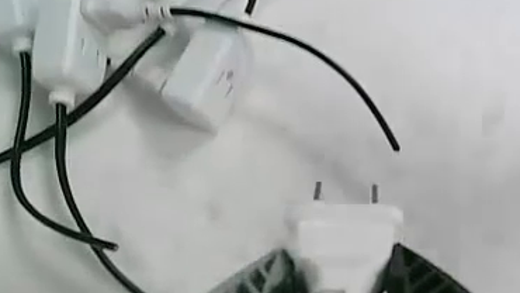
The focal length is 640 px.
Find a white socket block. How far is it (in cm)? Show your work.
Pixel: (204, 83)
Edge pixels: (186, 118), (236, 30)
Size in the image = √((236 − 186)² + (118 − 30)²) = 101 px
True size ≈ 4.5 cm
Depth = focal length × true size ÷ size in the image = 640 × 4.5 ÷ 101 = 28.5 cm
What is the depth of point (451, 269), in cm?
27.5
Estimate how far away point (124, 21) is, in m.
0.30
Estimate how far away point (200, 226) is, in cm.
27.7
